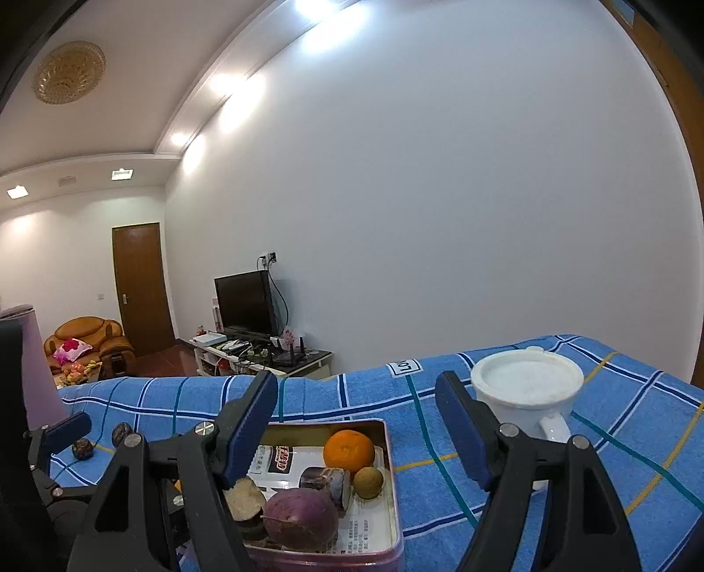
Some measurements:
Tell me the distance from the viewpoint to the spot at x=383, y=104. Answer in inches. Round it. roughly 44 inches
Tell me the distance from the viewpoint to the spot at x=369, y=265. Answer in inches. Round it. roughly 54 inches
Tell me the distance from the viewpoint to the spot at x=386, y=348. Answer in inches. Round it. roughly 55 inches
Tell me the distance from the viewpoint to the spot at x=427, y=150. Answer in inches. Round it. roughly 42 inches
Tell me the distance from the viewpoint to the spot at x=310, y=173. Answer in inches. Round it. roughly 59 inches
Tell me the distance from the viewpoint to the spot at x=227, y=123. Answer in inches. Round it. roughly 79 inches
